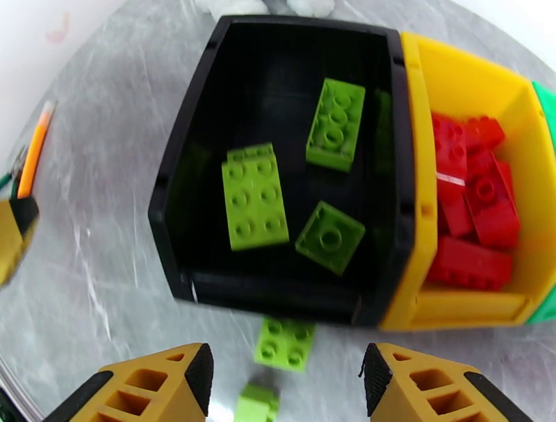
> Identify whether the green brick at <334, 129> is left or right of the gripper in the image.
right
> how far in front of the tool tip is the yellow plastic bin at <456, 84>, along the approach
(in millimetres) Number only.
137
> Should the hand be moved left or right to match up with the yellow plastic bin at <456, 84>?
right
> Needed: the hand-frame displacement taking the fingertips to the black bin at <263, 68>. (in millimetres) Number only. Use signs: + is right and up and forward.
[-18, 89, 169]
